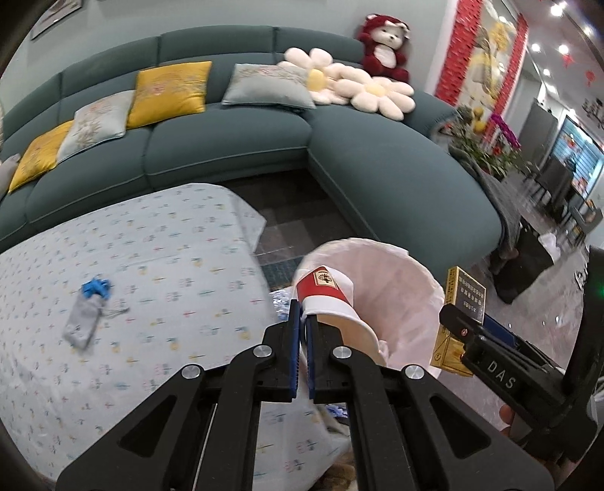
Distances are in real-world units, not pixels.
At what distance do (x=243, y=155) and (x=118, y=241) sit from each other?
2.030ft

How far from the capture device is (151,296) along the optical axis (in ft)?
0.922

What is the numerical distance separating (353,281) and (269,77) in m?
1.003

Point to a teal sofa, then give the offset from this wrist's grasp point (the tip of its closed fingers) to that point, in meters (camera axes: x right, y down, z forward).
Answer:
(234, 143), offset (-0.260, -0.422, 0.669)

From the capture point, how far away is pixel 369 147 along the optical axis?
2.525 feet

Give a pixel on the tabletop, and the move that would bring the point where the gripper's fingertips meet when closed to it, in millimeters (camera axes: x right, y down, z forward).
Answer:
[150,264], offset (-244, -4, 185)

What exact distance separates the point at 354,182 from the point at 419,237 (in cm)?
27.3

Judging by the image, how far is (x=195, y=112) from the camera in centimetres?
83.3

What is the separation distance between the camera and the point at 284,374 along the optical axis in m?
0.070

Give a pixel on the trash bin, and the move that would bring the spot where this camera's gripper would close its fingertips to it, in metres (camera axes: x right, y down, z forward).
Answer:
(408, 298), offset (0.191, 0.061, 0.252)

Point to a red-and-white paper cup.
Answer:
(330, 302)

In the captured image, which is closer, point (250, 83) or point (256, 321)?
point (256, 321)

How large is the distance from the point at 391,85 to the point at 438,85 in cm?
46.4

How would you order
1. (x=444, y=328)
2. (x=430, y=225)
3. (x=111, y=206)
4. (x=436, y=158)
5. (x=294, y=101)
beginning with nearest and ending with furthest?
(x=444, y=328) < (x=111, y=206) < (x=430, y=225) < (x=436, y=158) < (x=294, y=101)

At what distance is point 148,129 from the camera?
30.85 inches

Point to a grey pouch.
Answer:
(83, 322)

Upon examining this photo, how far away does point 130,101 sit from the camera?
754 millimetres

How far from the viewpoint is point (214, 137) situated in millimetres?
769

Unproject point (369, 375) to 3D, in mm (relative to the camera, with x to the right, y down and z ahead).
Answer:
(22, 42, 65)

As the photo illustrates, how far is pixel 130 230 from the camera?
355mm

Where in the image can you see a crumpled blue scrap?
(96, 287)

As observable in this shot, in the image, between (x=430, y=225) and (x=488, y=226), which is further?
(x=488, y=226)

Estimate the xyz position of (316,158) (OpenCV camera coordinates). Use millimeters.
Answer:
(52, -341, 873)
